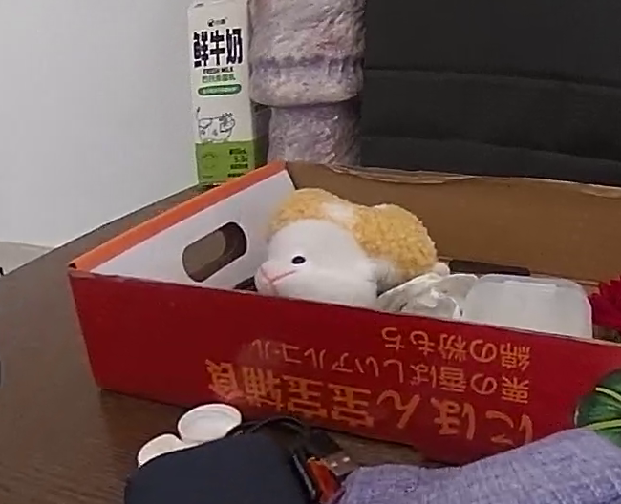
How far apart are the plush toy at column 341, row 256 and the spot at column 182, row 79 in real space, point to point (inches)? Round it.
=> 25
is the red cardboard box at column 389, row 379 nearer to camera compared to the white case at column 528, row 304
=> yes
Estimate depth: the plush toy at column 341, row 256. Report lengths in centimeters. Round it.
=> 37
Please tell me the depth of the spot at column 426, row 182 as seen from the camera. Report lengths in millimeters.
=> 493
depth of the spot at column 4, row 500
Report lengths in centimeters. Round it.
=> 30
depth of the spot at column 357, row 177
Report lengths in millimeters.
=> 518
